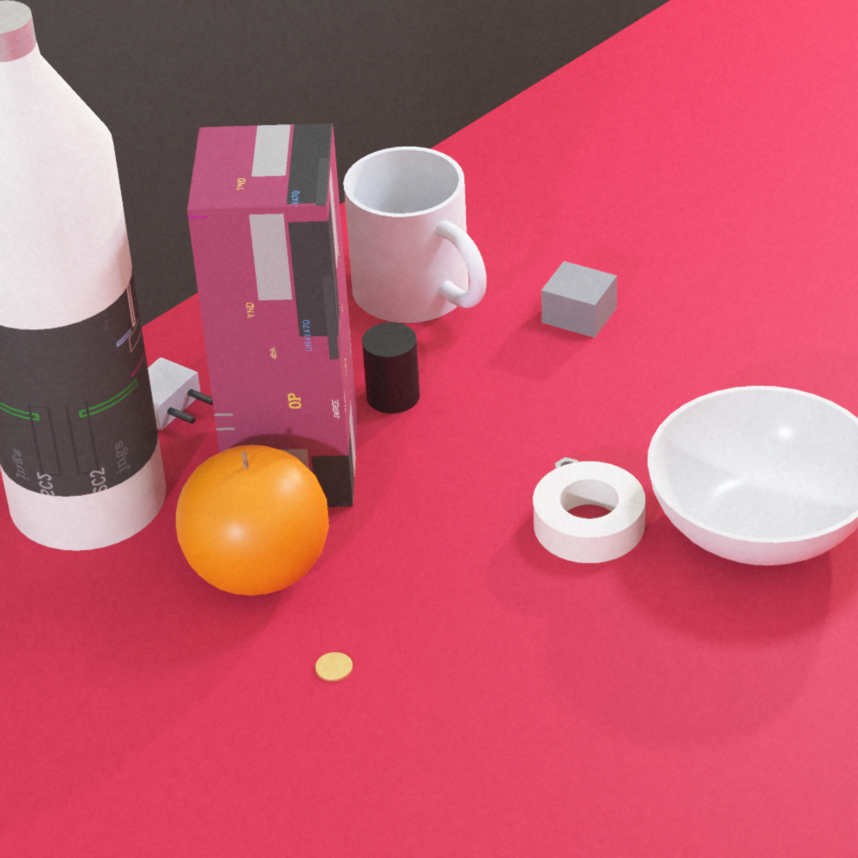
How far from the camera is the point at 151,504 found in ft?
4.427

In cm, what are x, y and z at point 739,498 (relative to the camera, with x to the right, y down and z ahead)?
(17.0, 3.8, 134.2)

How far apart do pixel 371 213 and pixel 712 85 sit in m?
0.338

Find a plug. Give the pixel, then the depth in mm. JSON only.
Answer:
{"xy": [173, 391], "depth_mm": 1409}

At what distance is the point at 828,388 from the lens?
141.5 cm

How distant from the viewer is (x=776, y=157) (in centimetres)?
159.2

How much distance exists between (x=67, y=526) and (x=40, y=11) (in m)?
0.548

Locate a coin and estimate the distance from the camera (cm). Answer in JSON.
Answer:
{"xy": [334, 667], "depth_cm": 126.2}

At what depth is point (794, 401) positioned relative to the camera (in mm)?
1348

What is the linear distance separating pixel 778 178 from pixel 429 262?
26.4 centimetres

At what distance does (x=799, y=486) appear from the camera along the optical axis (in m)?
1.346

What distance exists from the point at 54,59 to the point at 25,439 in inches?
21.89

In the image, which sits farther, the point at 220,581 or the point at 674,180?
the point at 674,180

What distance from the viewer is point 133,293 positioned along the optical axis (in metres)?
1.274

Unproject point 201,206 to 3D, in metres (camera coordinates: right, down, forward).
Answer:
(-0.114, -0.111, 1.224)

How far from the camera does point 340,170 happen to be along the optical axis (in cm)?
206.7

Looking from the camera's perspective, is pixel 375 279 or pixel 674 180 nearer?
pixel 375 279

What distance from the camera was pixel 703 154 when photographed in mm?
1598

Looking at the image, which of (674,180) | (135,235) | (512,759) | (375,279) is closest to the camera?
(512,759)
